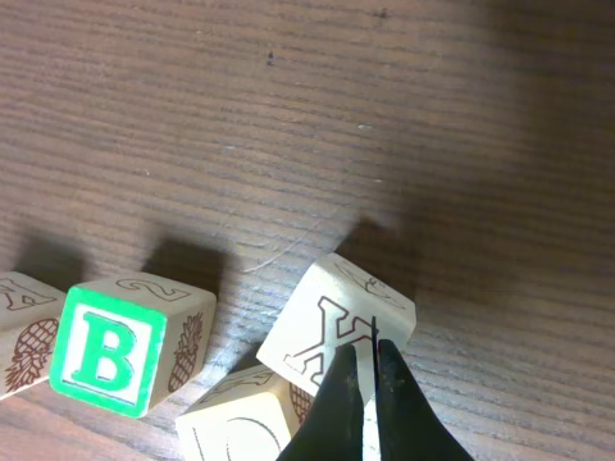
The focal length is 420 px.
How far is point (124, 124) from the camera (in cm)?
14.2
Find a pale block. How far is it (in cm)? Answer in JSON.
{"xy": [336, 301], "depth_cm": 10.3}
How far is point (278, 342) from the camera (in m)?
0.10
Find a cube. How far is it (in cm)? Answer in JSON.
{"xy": [136, 318], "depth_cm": 10.9}
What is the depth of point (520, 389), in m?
0.13
